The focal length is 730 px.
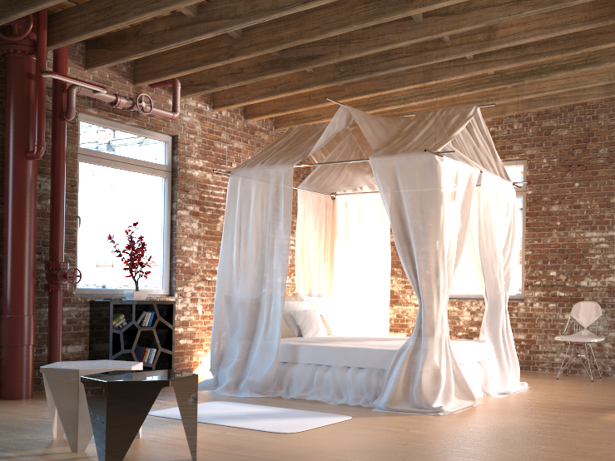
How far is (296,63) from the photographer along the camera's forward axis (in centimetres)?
755

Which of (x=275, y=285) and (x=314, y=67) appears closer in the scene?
(x=275, y=285)

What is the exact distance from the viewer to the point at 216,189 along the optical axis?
8994 mm

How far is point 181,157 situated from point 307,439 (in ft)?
15.3

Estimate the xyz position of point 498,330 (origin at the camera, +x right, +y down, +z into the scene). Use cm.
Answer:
(188, 98, 702)

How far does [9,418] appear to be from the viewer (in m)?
5.56

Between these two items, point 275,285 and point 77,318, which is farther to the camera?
point 77,318

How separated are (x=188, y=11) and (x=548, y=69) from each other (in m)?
3.77

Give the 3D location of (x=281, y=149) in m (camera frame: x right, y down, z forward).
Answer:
(-0.25, -0.79, 7.36)

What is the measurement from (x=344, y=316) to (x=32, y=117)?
372cm

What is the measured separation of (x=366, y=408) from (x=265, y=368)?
1127mm

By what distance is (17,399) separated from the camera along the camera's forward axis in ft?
21.2

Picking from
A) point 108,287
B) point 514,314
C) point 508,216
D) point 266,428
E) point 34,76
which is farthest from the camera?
point 514,314

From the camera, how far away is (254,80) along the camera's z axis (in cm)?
790

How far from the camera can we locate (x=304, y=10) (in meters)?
6.80

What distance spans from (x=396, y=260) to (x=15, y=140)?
5195 mm

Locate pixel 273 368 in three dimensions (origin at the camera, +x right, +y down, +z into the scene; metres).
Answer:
(-0.30, 1.24, 6.58)

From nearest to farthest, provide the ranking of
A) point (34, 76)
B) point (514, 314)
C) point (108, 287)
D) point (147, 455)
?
point (147, 455), point (34, 76), point (108, 287), point (514, 314)

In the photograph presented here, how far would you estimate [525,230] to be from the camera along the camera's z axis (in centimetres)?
904

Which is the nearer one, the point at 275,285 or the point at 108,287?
the point at 275,285

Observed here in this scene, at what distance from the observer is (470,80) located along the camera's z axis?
8.33 m

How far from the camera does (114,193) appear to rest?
25.9 feet

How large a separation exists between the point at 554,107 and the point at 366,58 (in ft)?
8.91
